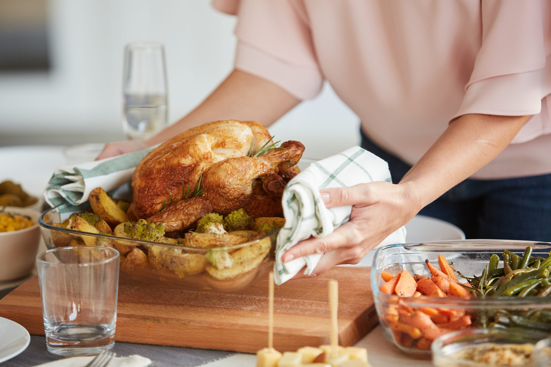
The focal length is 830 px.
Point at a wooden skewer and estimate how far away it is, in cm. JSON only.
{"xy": [270, 311], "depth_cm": 91.0}
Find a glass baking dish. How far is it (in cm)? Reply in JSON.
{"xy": [171, 258], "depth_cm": 98.4}
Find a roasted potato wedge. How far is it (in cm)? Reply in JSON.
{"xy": [242, 260], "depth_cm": 97.9}
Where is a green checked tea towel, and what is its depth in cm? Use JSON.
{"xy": [314, 209], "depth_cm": 95.7}
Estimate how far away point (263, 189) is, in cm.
109.3
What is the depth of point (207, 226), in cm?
102.2
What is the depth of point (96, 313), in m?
0.966
